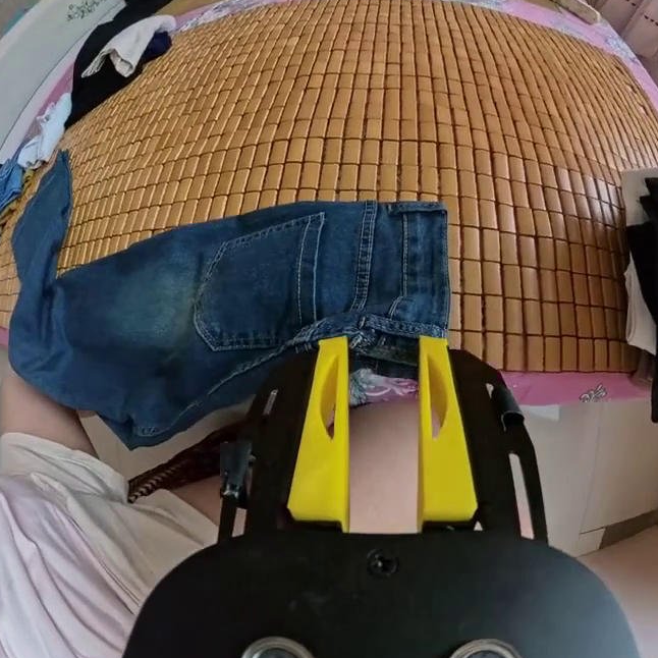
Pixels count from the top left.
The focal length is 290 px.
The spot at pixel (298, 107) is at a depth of 37 cm.
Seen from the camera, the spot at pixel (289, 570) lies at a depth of 4 cm.
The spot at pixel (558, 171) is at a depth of 28 cm.
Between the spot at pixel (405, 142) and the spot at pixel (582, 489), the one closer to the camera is the spot at pixel (405, 142).
